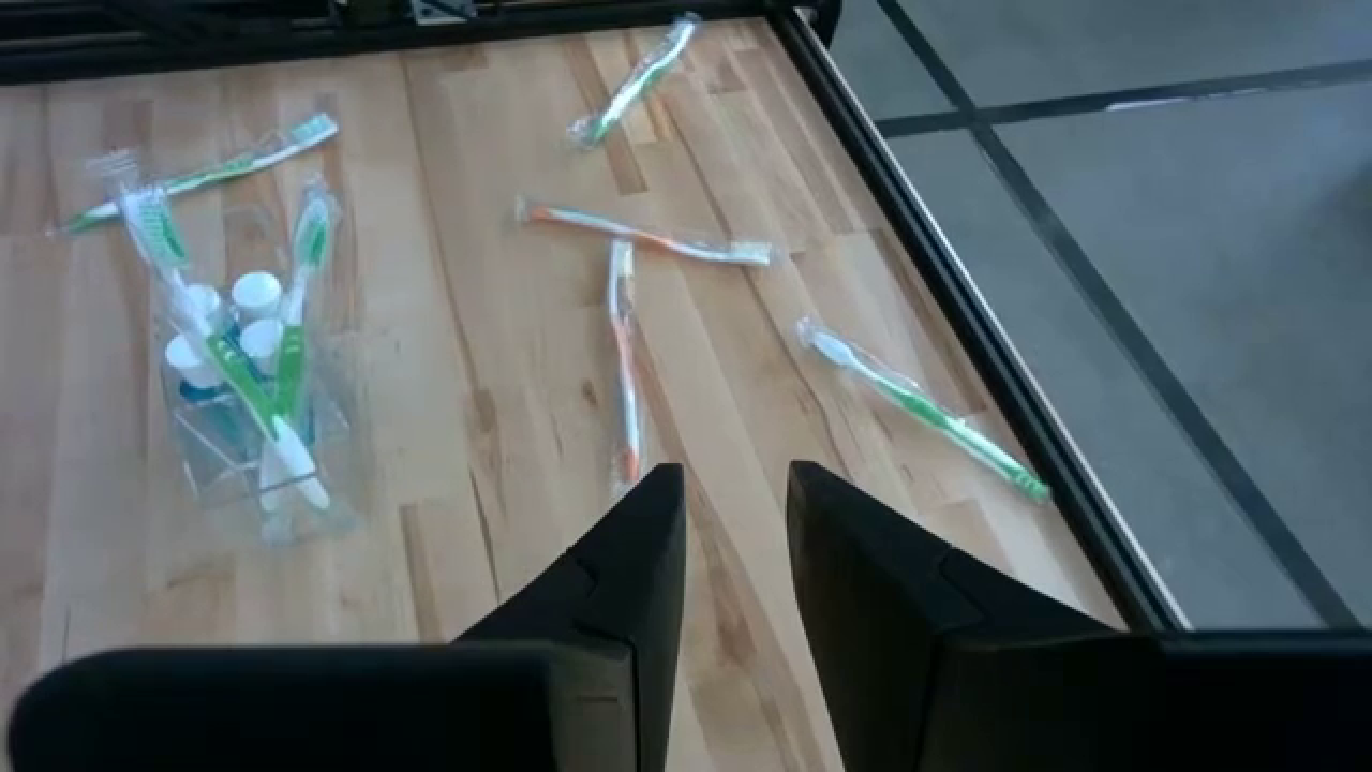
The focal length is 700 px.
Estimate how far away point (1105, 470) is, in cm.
146.8
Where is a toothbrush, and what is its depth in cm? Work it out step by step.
Pixel: (903, 393)
Opposite edges: (798, 323), (1048, 492)
Size in the image = √((1048 − 798)² + (492 − 323)²) = 302 px
Real size ≈ 20.0 cm
Distance from the camera = focal length × real size / size in the image = 700 × 20.0 / 302 = 46.4 cm
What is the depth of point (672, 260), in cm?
52.3
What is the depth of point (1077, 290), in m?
1.712
